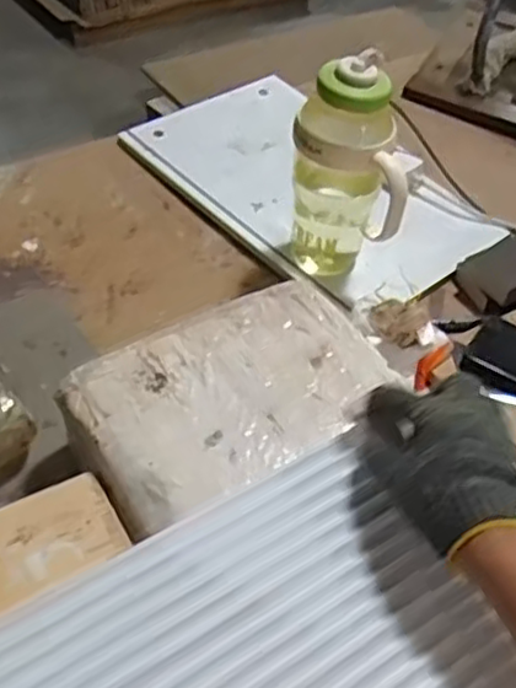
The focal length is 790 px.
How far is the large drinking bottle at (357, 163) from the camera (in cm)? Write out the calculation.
Opposite edges: (348, 55), (345, 275)
True size ≈ 23.2 cm
Apparent size = √((348 - 345)² + (275 - 55)²) = 220 px
Distance from the camera = focal length · true size / apparent size = 790 · 23.2 / 220 = 83.3 cm
